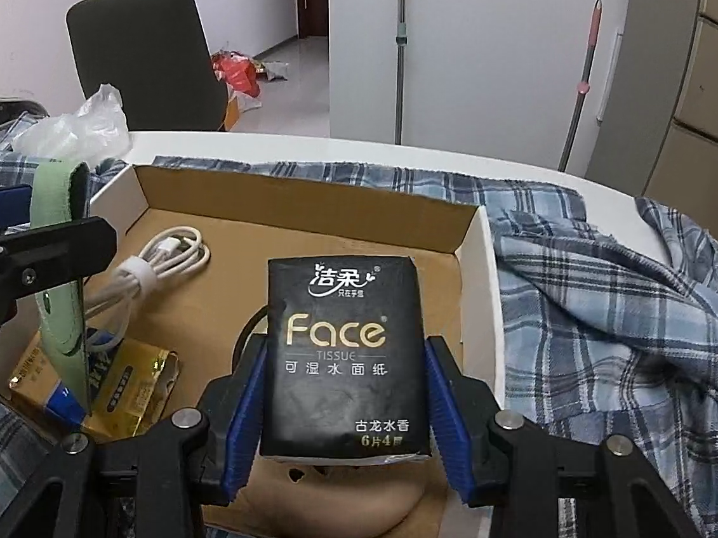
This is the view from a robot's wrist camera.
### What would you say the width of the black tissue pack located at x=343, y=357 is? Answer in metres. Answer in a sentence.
The physical width of the black tissue pack located at x=343, y=357 comes out to 0.045 metres.

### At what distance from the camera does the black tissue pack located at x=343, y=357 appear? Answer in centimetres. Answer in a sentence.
The distance from the camera to the black tissue pack located at x=343, y=357 is 10.7 centimetres.

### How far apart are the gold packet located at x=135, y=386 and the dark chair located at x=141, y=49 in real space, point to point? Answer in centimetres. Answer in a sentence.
The 3D distance between the gold packet located at x=135, y=386 and the dark chair located at x=141, y=49 comes to 95.8 centimetres.

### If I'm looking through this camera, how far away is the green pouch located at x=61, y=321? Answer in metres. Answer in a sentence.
The green pouch located at x=61, y=321 has a depth from the camera of 0.115 metres.

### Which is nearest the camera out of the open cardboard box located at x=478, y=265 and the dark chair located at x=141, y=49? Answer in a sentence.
Depth-wise, of the open cardboard box located at x=478, y=265 and the dark chair located at x=141, y=49, the nearer is the open cardboard box.

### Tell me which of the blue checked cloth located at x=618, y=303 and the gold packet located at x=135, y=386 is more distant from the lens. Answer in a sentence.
Of the blue checked cloth located at x=618, y=303 and the gold packet located at x=135, y=386, the camera is farther from the blue checked cloth.

